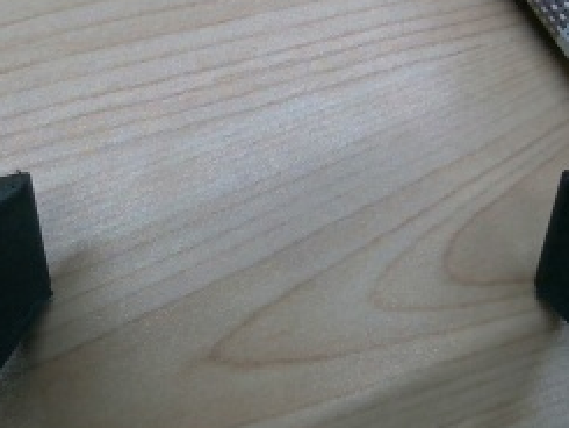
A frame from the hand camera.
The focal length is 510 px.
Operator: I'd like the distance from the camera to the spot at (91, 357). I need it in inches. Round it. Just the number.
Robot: 4
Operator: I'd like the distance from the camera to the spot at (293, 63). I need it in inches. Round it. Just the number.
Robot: 5
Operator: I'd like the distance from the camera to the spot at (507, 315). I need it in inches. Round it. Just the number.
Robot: 4
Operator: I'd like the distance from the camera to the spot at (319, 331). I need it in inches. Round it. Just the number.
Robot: 4
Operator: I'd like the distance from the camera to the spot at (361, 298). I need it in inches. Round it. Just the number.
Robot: 4
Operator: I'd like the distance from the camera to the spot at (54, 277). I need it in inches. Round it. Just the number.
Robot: 4
